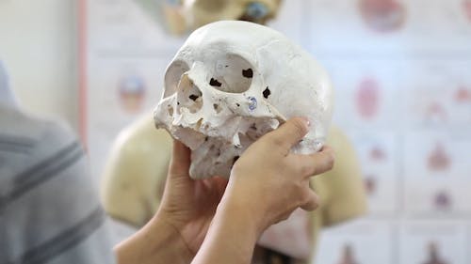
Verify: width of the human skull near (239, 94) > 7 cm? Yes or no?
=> Yes.
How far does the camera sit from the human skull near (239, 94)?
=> Depth: 1.022 m.
